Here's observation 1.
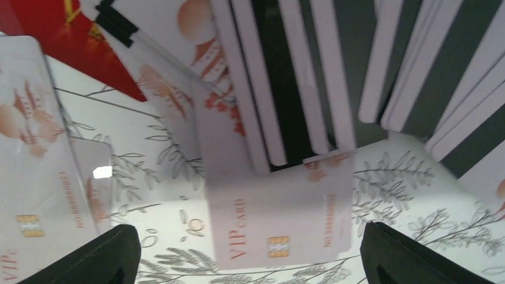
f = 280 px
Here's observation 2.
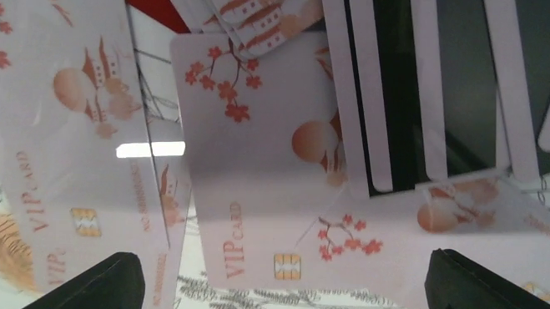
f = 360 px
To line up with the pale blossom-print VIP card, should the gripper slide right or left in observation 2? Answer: left
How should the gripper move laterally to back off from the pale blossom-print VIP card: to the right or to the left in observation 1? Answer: right
